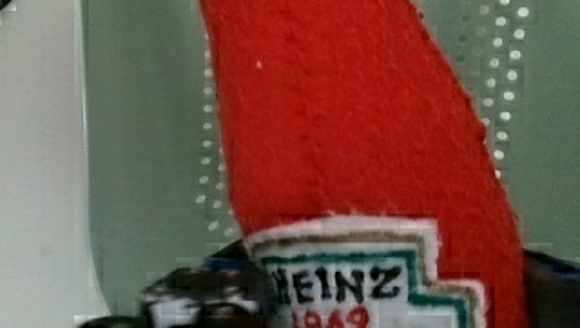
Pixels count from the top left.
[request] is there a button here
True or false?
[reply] False
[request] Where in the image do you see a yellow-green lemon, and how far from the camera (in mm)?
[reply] Yellow-green lemon not visible
